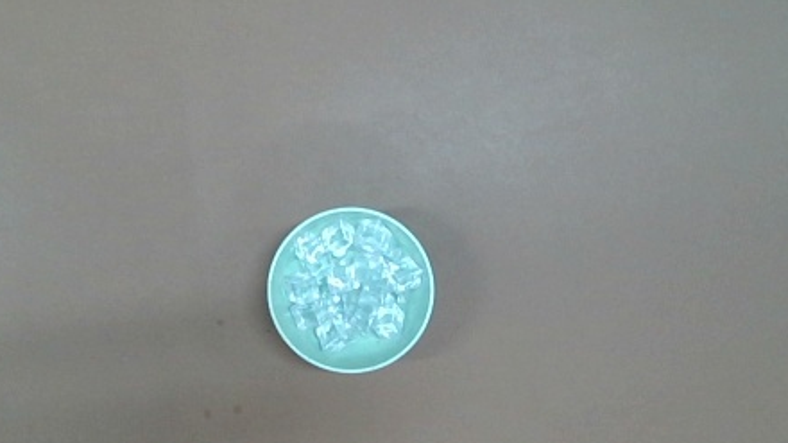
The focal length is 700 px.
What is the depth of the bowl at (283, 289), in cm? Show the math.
Real span ≈ 13.6 cm
Edges: (267, 290), (434, 290)
Span in pixels = 434 − 267 = 167 px
Distance from the camera = focal length × real span ÷ span in pixels = 700 × 13.6 ÷ 167 = 57.0 cm
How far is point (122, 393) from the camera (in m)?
0.617
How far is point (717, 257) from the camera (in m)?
0.597
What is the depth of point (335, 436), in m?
0.618
